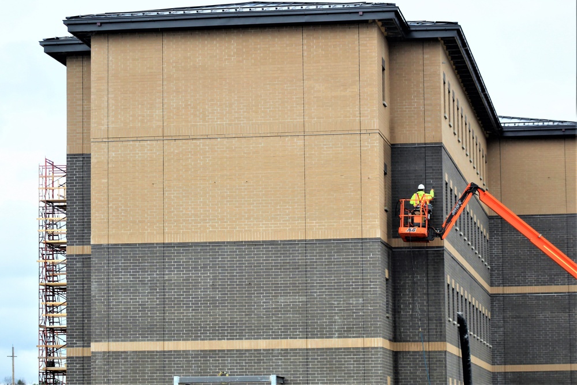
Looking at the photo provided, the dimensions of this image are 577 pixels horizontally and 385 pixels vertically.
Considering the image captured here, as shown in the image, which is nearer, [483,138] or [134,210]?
[134,210]

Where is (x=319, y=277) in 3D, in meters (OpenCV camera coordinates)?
(1.06, 2.94, 42.28)

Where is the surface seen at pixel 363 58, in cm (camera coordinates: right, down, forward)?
(263, -473, 4328)

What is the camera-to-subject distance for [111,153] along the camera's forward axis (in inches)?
1716

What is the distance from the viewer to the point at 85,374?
1857 inches

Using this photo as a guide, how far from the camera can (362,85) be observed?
43125 millimetres

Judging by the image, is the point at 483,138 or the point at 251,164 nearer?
the point at 251,164

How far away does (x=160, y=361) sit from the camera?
139ft

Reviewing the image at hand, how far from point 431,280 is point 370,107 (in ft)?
23.0

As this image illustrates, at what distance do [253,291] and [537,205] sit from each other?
2800 centimetres

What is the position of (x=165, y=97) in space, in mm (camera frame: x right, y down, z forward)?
(-4350, -3357, 43625)

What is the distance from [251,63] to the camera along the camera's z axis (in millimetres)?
43562

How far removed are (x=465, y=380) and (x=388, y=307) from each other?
15.2 metres

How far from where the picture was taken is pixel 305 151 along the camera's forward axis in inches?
1688

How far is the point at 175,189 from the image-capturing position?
142 feet

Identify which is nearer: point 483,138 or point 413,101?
point 413,101

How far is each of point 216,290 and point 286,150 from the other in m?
5.43

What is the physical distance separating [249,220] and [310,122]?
13.3 feet

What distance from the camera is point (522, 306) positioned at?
65938 mm

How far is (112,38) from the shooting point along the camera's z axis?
4419 centimetres

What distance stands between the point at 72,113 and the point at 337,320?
47.2 ft
